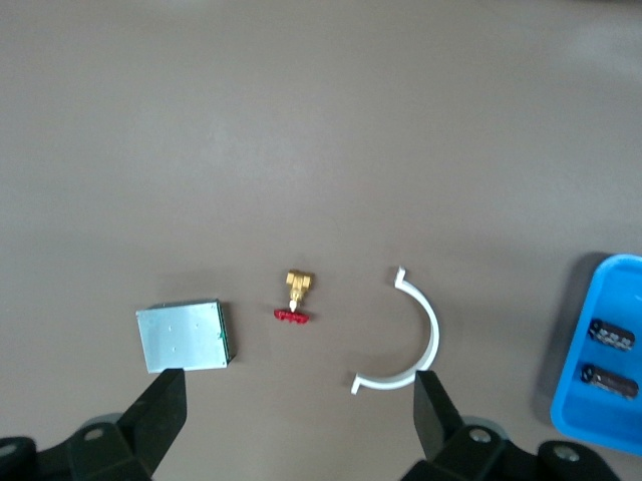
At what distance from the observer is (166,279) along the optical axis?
614 mm

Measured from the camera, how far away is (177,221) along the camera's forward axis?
60.0cm

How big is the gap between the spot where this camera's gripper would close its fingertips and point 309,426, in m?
0.503

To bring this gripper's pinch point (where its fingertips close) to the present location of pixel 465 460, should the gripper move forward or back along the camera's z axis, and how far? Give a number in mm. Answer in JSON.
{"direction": "back", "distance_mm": 70}

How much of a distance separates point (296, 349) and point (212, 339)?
0.128m

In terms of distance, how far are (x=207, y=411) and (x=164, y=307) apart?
189 millimetres

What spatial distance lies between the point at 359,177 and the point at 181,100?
290 mm

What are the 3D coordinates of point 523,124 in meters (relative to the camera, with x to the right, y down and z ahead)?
(0.271, -0.164, 0.526)

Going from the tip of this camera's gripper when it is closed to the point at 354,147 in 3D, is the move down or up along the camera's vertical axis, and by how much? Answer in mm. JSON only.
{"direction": "up", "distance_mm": 201}

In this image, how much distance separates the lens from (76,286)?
24.88 inches

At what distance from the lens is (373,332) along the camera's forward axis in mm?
583

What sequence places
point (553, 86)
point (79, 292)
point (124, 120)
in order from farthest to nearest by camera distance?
1. point (79, 292)
2. point (124, 120)
3. point (553, 86)

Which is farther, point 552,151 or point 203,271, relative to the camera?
point 203,271

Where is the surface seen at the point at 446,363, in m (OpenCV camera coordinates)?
(0.182, 0.176, 0.576)

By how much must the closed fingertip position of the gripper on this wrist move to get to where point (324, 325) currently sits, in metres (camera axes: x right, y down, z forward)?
(0.011, 0.060, 0.427)

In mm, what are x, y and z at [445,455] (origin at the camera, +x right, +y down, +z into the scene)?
(30, 52, 95)

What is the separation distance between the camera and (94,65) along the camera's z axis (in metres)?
0.586

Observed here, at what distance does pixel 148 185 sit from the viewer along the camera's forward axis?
59.8 centimetres

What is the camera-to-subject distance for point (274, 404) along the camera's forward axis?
616mm

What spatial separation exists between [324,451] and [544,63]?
650 millimetres

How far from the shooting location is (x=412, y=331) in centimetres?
57.6

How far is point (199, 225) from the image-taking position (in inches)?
23.50

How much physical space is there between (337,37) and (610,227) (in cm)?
45.9

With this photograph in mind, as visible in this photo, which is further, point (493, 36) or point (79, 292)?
point (79, 292)

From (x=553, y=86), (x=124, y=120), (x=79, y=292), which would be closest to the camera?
(x=553, y=86)

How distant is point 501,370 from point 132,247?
0.593 meters

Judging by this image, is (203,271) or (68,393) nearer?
(203,271)
